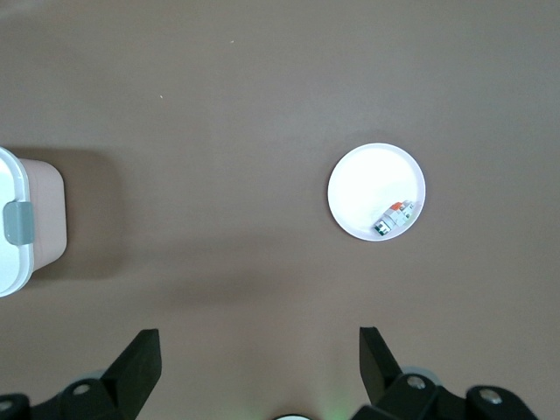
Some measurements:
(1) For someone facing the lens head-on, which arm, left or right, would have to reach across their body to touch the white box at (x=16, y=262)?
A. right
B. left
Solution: B
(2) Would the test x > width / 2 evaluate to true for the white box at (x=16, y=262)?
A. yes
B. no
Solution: B
